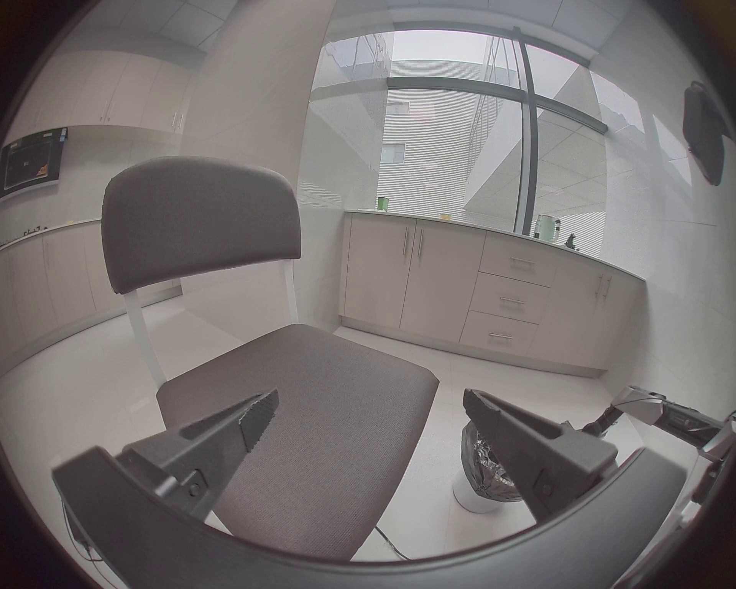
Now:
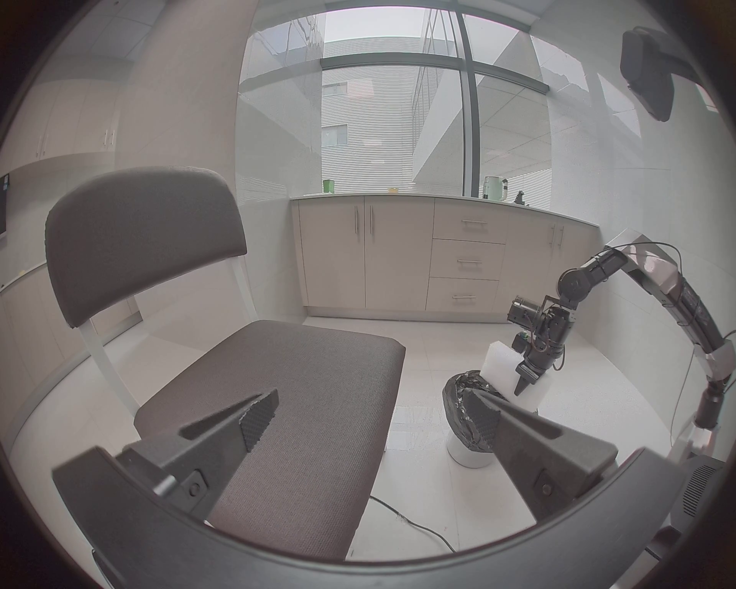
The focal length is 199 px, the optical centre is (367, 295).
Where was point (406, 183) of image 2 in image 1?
[457, 209]
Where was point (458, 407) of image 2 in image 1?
[476, 449]
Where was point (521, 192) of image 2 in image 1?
[572, 235]
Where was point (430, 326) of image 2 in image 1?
[460, 360]
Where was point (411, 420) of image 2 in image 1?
[423, 451]
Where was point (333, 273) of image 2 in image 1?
[374, 290]
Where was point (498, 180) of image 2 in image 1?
[551, 220]
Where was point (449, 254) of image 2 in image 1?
[493, 289]
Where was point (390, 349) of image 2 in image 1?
[424, 379]
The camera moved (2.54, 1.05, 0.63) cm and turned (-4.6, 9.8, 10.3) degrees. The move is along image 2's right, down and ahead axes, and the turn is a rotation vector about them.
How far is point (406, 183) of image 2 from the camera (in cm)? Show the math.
Same point in image 1: (457, 209)
Lens distortion: too large to triangulate
Estimated depth: about 142.1 cm
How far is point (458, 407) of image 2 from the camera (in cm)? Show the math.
Same point in image 1: (476, 449)
Lens distortion: too large to triangulate
Estimated depth: about 43.4 cm
